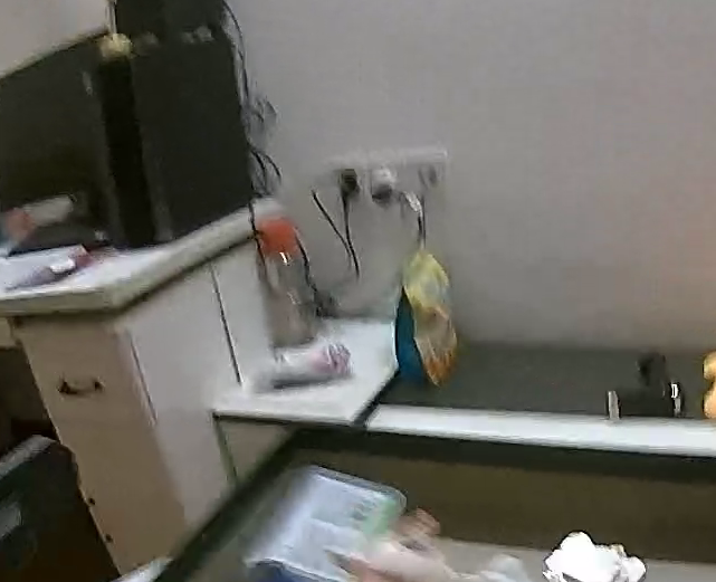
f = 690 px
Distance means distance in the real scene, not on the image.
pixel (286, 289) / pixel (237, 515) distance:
1.04 metres
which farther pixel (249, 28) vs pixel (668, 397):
Pixel (249, 28)
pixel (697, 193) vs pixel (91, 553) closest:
Pixel (697, 193)
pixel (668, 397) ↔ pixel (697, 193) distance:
0.39 metres
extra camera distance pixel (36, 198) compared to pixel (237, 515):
1.24 metres
